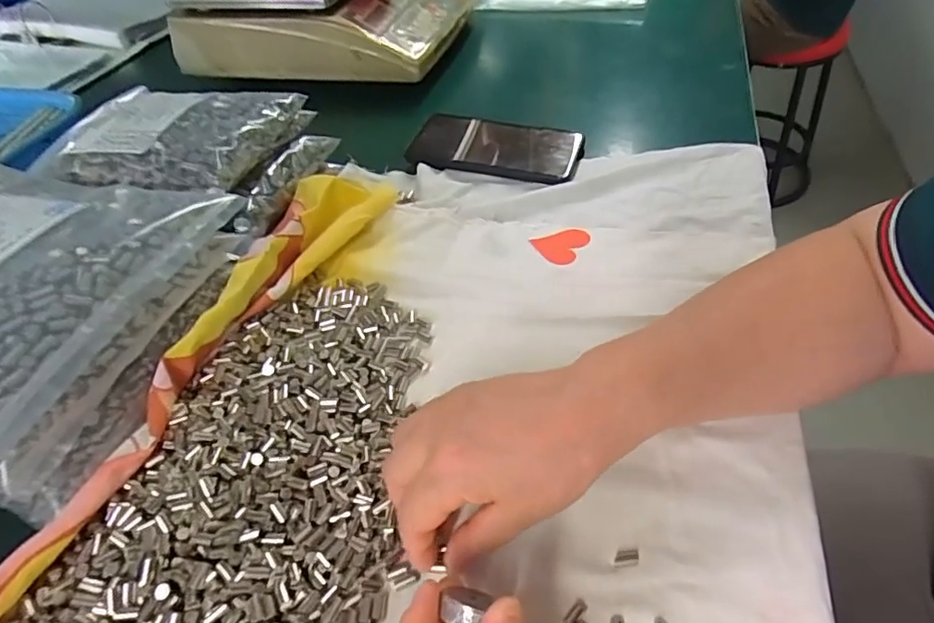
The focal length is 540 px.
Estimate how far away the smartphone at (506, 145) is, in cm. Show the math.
Opposite edges: (413, 138), (579, 161)
Actual size across the view ≈ 16.1 cm
Size in pixels = sqrt((579 - 413)^2 + (161 - 138)^2) = 168 px
Depth = focal length * actual size / size in pixels = 540 * 16.1 / 168 = 51.8 cm
